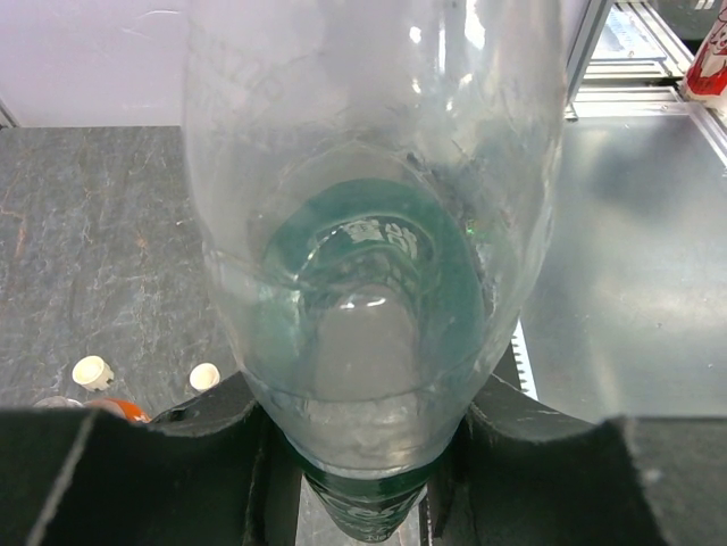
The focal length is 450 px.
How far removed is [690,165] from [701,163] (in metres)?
0.022

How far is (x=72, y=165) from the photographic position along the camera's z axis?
2.343 feet

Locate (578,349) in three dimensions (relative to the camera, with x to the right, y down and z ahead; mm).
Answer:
(240, 86, 510)

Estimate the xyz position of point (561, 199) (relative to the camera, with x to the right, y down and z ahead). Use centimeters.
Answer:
(28.2, -11.1, 65.4)

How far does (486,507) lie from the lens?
6.1cm

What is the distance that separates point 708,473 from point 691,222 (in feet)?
2.419

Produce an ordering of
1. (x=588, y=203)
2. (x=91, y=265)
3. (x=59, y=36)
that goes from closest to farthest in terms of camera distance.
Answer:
(x=91, y=265), (x=588, y=203), (x=59, y=36)

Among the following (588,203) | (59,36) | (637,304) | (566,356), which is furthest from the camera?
(59,36)

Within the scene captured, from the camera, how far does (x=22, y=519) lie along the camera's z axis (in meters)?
0.030

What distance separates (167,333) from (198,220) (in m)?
0.160

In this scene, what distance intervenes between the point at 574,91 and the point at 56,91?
0.907 m

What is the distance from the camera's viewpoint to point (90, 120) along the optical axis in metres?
0.804

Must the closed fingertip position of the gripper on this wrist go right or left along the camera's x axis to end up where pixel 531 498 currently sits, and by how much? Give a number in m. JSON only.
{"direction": "right", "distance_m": 0.021}

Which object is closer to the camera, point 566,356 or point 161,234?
point 566,356

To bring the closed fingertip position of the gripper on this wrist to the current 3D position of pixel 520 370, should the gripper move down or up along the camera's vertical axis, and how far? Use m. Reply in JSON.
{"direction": "down", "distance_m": 0.088}

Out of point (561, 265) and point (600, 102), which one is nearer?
point (561, 265)

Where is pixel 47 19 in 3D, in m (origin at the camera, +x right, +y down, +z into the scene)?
(-0.491, -0.387, 0.671)

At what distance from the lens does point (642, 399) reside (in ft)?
1.557

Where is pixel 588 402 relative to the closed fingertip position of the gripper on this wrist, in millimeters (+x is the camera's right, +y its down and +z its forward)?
(236, 118, 324)

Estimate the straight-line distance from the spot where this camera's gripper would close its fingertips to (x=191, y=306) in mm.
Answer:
461

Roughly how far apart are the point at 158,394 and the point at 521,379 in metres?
0.401

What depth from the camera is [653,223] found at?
0.623m

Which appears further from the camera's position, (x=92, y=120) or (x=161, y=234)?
(x=92, y=120)

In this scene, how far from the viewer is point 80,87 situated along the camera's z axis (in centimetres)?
75.5

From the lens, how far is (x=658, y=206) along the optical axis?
0.643 meters

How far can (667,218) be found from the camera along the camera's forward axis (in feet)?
2.063

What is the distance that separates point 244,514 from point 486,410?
43mm
